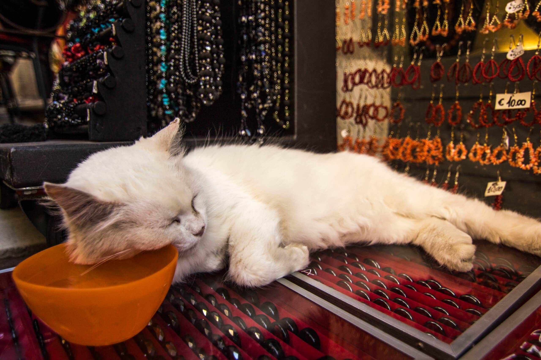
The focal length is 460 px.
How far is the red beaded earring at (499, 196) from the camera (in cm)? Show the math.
Opposite edges: (499, 170), (494, 208)
Physical size ≈ 6.2 cm
Size in the image = √((499 − 494)² + (208 − 170)²) = 38 px
Depth = focal length × physical size ÷ size in the image = 460 × 6.2 ÷ 38 = 75.1 cm
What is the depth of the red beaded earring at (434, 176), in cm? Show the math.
Opposite edges: (435, 164), (434, 186)
Physical size ≈ 3.8 cm
Size in the image = √((435 − 434)² + (186 − 164)²) = 22 px
Depth = focal length × physical size ÷ size in the image = 460 × 3.8 ÷ 22 = 79.5 cm
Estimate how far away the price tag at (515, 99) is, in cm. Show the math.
Opposite edges: (495, 102), (530, 99)
Physical size ≈ 5.4 cm
Size in the image = √((530 − 495)² + (102 − 99)²) = 35 px
Depth = focal length × physical size ÷ size in the image = 460 × 5.4 ÷ 35 = 71.0 cm
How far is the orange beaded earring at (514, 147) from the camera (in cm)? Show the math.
Opposite edges: (514, 127), (512, 166)
Physical size ≈ 6.1 cm
Size in the image = √((514 − 512)² + (166 − 127)²) = 39 px
Depth = focal length × physical size ÷ size in the image = 460 × 6.1 ÷ 39 = 71.9 cm
